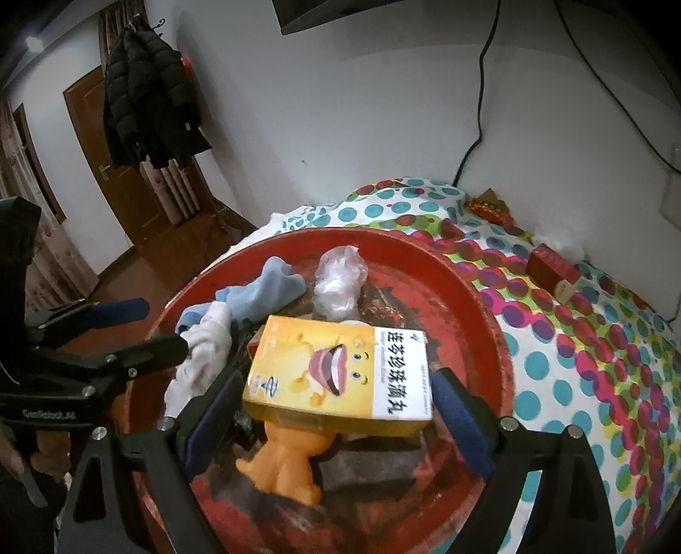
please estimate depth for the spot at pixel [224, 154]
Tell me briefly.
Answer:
119.3 cm, roughly.
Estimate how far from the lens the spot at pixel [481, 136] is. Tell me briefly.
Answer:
Maybe 25.1 cm.
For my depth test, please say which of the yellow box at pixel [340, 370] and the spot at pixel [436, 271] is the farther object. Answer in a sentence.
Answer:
The spot at pixel [436, 271] is the farther one.
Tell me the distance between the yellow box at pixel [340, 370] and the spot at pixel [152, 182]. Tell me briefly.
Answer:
Around 263.8 cm.
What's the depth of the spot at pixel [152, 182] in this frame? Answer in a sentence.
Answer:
That's 182.6 cm.
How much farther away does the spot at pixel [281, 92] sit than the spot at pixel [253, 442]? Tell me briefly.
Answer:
Around 33.0 cm, I think.
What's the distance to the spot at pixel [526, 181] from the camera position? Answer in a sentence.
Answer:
The depth is 23.7 cm.
